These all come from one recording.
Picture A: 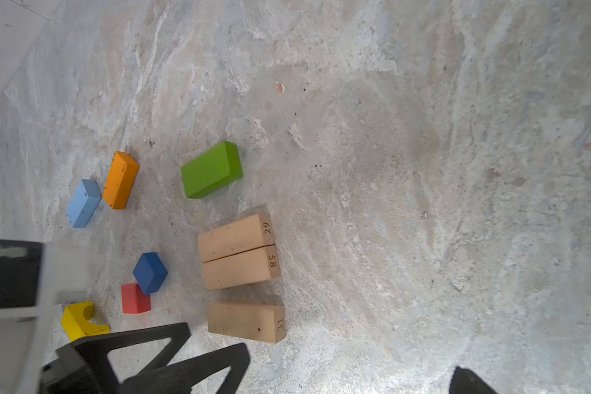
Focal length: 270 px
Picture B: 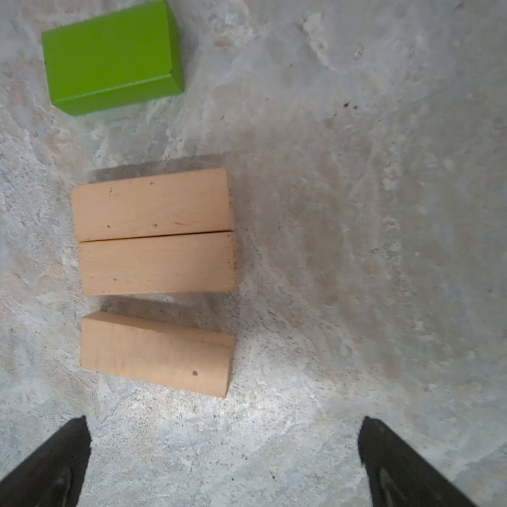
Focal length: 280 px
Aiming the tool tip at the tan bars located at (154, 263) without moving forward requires 0.03m to the left and 0.03m up.
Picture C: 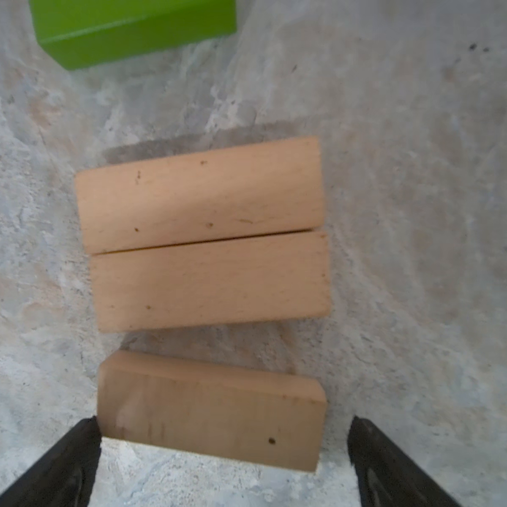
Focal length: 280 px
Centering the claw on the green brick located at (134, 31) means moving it 0.03m to the left and 0.11m up.
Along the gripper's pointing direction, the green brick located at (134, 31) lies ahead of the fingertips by 0.05m.
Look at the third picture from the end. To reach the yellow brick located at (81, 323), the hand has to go left.
